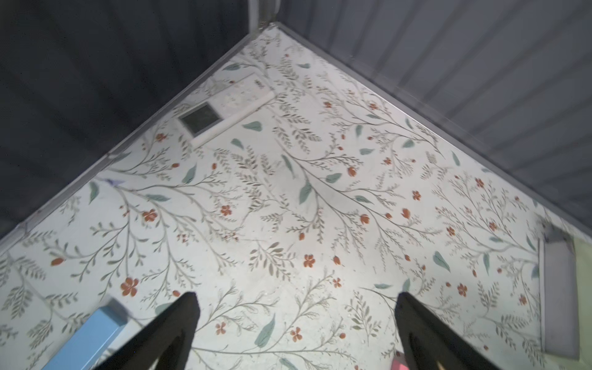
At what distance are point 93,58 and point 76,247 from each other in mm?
205

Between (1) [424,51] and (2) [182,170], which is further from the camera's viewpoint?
(1) [424,51]

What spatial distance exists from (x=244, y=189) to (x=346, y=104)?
0.790 ft

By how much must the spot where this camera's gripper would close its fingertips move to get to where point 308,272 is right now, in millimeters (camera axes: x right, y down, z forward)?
(17, 57, 177)

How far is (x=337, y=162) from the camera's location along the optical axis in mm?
340

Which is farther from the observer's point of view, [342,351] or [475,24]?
[475,24]

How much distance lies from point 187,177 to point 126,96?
14.7 centimetres

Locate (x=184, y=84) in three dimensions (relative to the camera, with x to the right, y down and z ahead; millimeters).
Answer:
(-206, -173, 382)

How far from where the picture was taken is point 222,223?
10.73 inches

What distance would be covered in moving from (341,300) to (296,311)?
0.061 m

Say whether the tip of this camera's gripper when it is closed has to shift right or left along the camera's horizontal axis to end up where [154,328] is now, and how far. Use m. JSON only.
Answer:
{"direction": "left", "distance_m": 0.048}

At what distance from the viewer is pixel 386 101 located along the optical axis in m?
0.414

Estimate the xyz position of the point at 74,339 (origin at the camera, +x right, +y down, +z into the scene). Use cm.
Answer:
(-21.1, 13.7, 19.6)

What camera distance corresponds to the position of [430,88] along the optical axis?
0.405 m

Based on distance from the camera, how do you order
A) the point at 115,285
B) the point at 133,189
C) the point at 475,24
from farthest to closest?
the point at 475,24 > the point at 133,189 > the point at 115,285

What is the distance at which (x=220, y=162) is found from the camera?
0.301 meters

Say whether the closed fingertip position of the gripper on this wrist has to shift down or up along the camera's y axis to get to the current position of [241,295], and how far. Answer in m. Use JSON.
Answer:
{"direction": "down", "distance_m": 0.074}

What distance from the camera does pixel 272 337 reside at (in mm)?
239

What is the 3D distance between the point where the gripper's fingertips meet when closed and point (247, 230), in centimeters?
19.1

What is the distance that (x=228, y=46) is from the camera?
43.3 centimetres

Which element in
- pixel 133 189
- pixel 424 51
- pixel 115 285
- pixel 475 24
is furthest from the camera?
pixel 424 51

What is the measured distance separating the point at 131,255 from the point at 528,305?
562 millimetres

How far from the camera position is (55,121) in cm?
24.2

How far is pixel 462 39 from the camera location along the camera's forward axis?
328 millimetres

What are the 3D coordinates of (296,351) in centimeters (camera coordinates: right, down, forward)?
(0.1, 18.0, 23.9)

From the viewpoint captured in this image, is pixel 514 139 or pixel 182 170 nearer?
pixel 182 170

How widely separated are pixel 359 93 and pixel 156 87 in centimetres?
35.7
